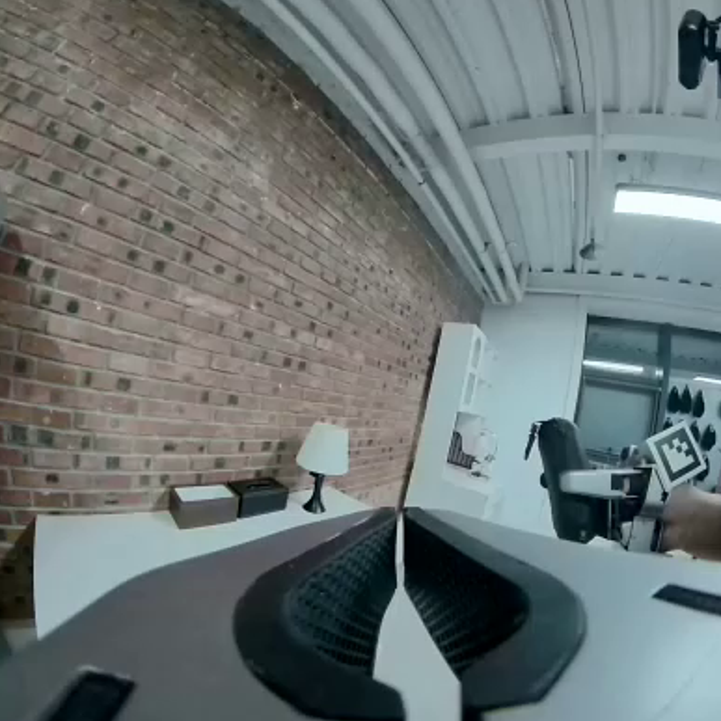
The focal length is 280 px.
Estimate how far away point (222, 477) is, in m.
0.905
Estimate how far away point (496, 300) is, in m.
3.077
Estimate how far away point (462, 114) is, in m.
1.354
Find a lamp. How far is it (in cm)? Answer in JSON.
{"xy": [323, 455], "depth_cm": 104.5}
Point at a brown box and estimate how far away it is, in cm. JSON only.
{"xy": [202, 505], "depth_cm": 71.9}
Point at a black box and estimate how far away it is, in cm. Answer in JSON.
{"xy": [259, 496], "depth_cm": 90.5}
